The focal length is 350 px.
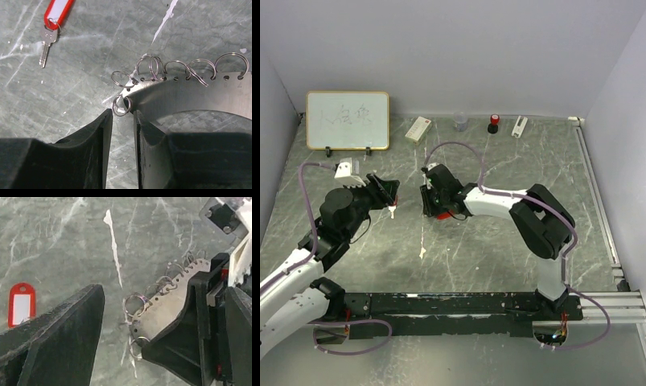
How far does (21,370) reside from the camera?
0.081 meters

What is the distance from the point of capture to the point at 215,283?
0.263 m

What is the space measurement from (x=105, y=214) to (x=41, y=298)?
12.9 cm

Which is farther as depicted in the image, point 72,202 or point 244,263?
point 72,202

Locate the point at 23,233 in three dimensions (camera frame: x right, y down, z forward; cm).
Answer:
(-10.3, -6.0, 36.9)

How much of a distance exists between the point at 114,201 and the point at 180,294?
5.54 inches

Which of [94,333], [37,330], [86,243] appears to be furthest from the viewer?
[86,243]

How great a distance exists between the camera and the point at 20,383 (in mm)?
81

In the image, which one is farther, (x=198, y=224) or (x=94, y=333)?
(x=198, y=224)

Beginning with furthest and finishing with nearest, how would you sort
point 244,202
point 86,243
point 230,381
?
point 86,243 → point 230,381 → point 244,202

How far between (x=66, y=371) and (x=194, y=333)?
197mm

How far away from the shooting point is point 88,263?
385 millimetres

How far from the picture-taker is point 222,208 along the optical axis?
0.794 ft

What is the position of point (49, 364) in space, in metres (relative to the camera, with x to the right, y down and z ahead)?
(-0.019, 0.018, 0.096)

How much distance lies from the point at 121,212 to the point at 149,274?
0.086 meters

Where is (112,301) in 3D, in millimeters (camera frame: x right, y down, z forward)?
(-13, 10, 380)

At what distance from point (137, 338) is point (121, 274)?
0.072 metres

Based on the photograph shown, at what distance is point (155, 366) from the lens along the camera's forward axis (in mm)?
373

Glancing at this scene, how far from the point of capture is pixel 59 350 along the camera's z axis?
0.103 meters

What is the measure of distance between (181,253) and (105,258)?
0.342 ft

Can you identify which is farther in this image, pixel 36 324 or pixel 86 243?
pixel 86 243

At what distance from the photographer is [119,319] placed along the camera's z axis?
376 millimetres

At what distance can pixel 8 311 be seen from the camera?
33.7 cm
